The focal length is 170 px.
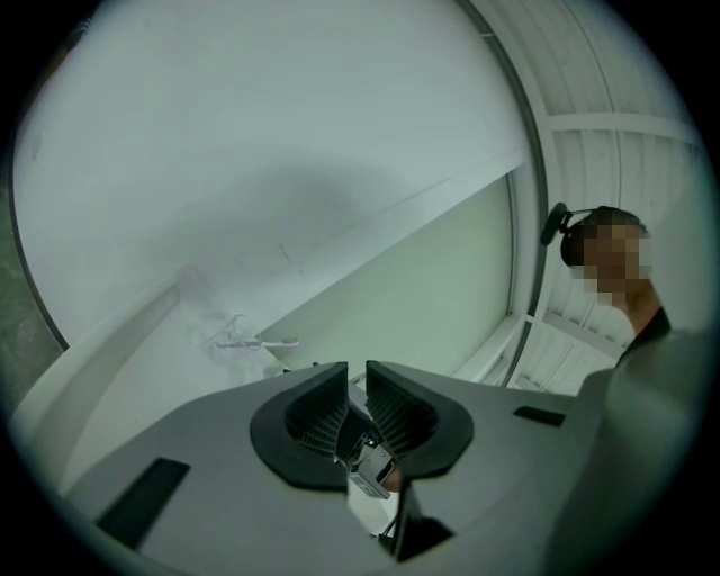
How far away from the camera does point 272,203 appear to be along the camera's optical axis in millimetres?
306

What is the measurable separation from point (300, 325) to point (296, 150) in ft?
1.803

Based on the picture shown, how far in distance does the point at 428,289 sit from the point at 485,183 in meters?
0.553

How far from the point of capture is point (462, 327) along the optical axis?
1.159m

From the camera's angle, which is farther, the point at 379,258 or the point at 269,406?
the point at 379,258

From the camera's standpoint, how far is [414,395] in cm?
6.8

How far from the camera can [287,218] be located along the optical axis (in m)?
0.328

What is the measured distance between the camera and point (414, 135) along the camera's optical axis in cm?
37.1

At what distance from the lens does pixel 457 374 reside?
1399mm

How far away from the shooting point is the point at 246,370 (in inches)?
12.58

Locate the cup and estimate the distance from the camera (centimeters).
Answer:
(228, 332), 30.2 centimeters

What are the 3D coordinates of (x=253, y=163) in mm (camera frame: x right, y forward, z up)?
(-212, 264, 243)

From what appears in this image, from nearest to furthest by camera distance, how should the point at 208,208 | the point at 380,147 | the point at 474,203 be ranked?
the point at 208,208 < the point at 380,147 < the point at 474,203

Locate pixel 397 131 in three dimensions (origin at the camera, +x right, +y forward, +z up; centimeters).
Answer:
(10.0, 35.1, 40.7)

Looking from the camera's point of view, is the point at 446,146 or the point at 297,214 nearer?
the point at 297,214

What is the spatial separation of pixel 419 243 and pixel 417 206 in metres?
0.288

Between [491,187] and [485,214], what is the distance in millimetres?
187

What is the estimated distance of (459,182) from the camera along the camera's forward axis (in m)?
0.483
